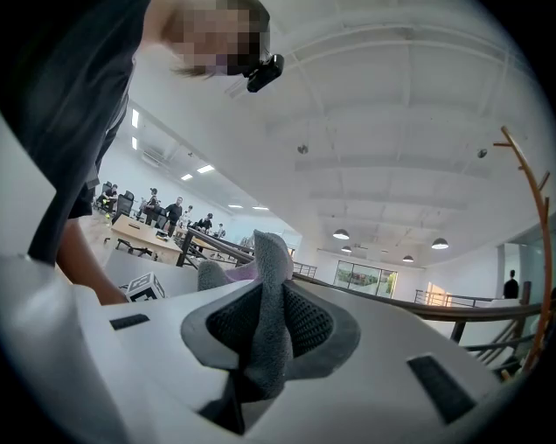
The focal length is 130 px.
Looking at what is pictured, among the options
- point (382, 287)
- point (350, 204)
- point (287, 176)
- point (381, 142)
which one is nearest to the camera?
point (381, 142)

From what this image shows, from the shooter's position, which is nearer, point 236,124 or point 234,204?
point 236,124

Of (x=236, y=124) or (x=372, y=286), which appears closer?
(x=236, y=124)

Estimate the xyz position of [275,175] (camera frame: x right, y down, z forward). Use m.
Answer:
(-0.054, -1.208, 3.290)

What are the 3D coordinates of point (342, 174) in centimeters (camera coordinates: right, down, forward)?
(181.9, -133.4, 340.3)

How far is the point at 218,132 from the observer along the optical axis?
190.7 centimetres

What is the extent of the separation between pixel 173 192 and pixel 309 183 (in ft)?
18.929

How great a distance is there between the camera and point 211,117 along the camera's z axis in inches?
67.62

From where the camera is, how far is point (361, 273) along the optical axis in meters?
5.830

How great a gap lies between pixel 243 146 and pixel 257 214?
3.695 meters

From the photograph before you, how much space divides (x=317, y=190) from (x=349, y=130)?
99.53 inches

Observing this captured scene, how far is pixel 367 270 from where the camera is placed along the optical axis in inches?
222.26

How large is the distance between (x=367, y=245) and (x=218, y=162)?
6771 millimetres

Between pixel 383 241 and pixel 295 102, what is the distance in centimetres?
658.3

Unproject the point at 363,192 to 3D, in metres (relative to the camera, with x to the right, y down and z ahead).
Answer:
(2.737, -0.923, 3.781)

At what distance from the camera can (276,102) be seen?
6.505 ft

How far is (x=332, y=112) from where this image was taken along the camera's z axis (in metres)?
1.887

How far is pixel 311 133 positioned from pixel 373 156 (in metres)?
1.543

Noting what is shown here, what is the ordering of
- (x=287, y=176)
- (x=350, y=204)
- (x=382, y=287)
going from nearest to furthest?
(x=287, y=176) < (x=350, y=204) < (x=382, y=287)

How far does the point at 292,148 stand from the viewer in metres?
3.112

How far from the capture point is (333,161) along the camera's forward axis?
3118 mm

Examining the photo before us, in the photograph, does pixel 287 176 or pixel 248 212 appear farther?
pixel 248 212

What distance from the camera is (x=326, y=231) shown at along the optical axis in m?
6.671
